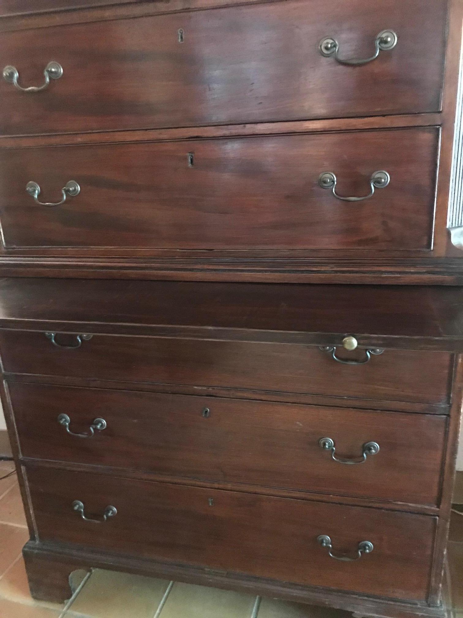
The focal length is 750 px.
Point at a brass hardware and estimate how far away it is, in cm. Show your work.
Location: (379, 46)
Endpoints: (320, 53), (396, 43)
Span in pixels = √((396 − 320)² + (53 − 43)²) = 77 px
Real span ≈ 12.0 cm
Depth = focal length × real span ÷ span in pixels = 750 × 12.0 ÷ 77 = 116.9 cm
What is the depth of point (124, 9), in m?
1.248
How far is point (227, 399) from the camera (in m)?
1.271
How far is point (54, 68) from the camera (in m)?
1.296
